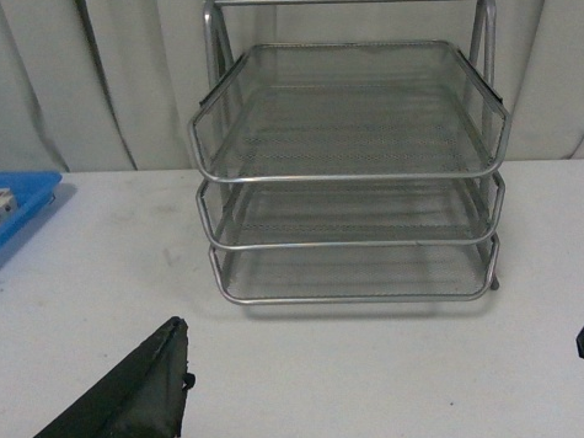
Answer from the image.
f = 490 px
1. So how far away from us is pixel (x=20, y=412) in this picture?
Close to 415 millimetres.
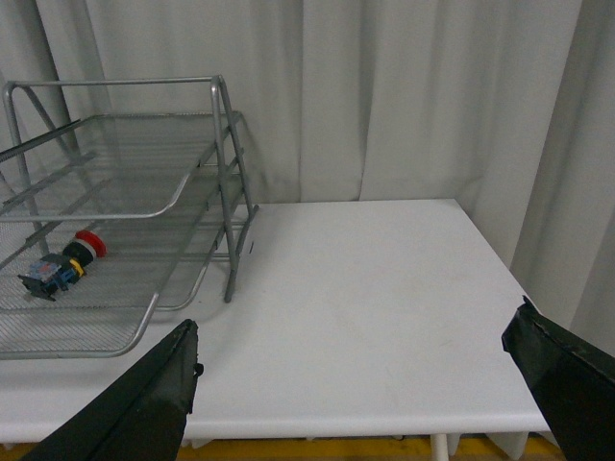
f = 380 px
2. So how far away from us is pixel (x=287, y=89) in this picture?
Close to 626 millimetres.
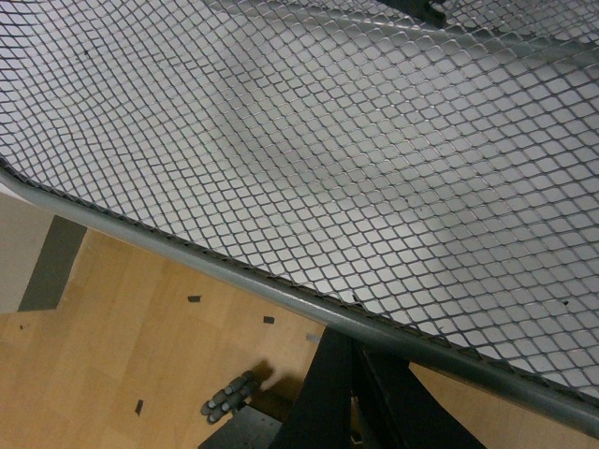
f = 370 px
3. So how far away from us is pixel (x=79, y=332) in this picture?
Close to 1062 millimetres.
